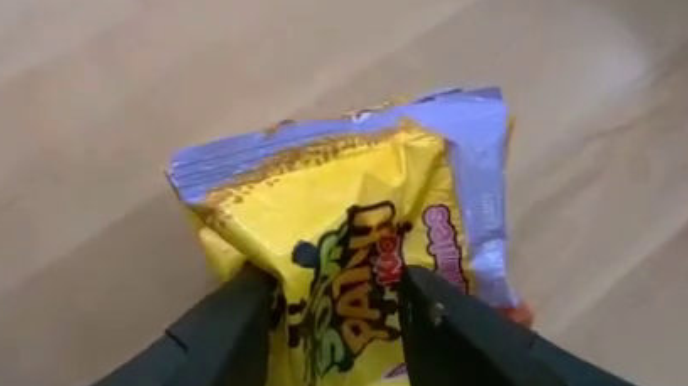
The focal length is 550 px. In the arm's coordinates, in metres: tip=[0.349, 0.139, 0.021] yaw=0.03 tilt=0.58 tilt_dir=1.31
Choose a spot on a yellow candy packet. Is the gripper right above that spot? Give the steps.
Yellow candy packet: pixel (338, 230)
Where the gripper would land: (340, 293)
Offset right in the picture ≈ -0.006 m
Offset up in the picture ≈ 0.010 m
Picture right, in the arm's axes = (cos(yaw), sin(yaw)) = (cos(0.03), sin(0.03)) = (1.000, 0.030)
Picture up, in the arm's axes = (-sin(yaw), cos(yaw)) = (-0.030, 1.000)
Move = offset right × picture right + offset up × picture up = -0.006 × (1.000, 0.030) + 0.010 × (-0.030, 1.000) = (-0.006, 0.010) m
Target = tip + move = (0.349, 0.139) + (-0.006, 0.010) = (0.343, 0.149) m
Distance to move = √((-0.006)² + 0.010²) = 0.012 m
Lined up (within 0.02 m)? 0.012 < 0.02, so yes
